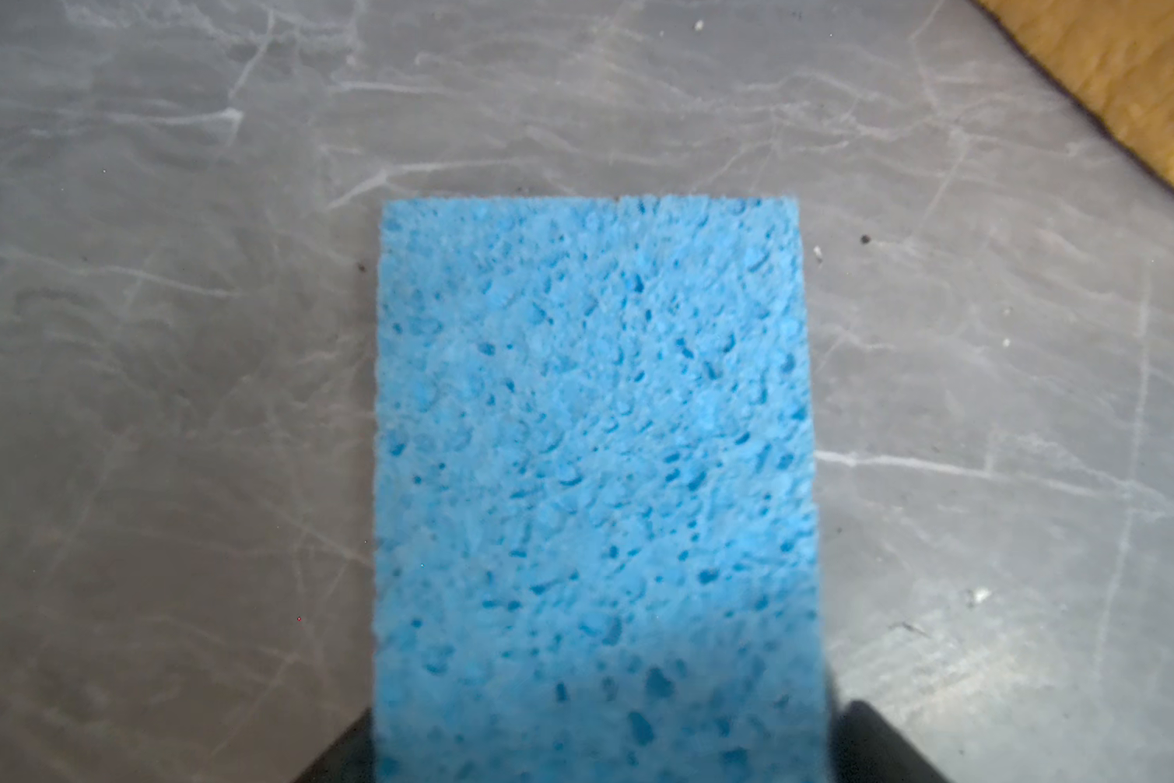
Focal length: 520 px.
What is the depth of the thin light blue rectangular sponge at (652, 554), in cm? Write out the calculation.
True size ≈ 7.3 cm
Endpoints: (375, 554), (817, 554)
Size in pixels = 817 − 375 = 442 px
Depth = focal length × true size / size in pixels = 520 × 7.3 / 442 = 8.6 cm
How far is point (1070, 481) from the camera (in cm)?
10.2
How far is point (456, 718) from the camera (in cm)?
8.3
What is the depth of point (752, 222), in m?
0.093
